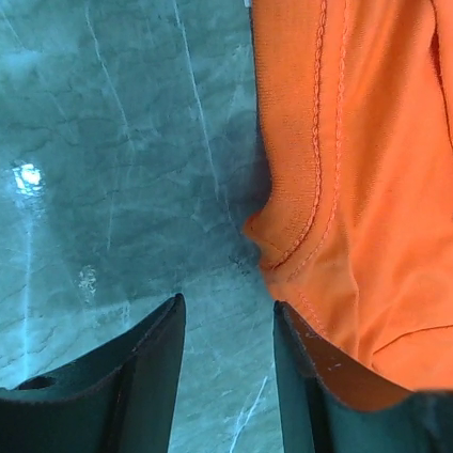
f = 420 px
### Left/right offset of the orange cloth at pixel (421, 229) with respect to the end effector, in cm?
8.1 cm to the right to line up with the orange cloth at pixel (421, 229).

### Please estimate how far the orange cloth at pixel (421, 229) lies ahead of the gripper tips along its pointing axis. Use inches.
1.7 in along the approach axis.

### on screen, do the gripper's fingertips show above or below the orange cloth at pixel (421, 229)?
In the photo, the gripper's fingertips are below the orange cloth at pixel (421, 229).

